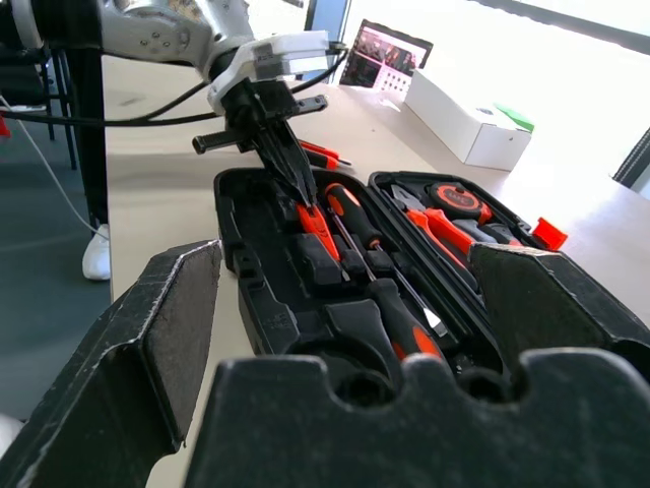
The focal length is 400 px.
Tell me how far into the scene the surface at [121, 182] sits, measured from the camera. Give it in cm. 34 cm
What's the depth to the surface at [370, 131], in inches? 24 in
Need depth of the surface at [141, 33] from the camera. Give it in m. 0.31 m
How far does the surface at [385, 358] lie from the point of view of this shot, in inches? 9 in
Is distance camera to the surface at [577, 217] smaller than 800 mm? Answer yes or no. yes
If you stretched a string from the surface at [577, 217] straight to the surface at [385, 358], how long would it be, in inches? 17 in
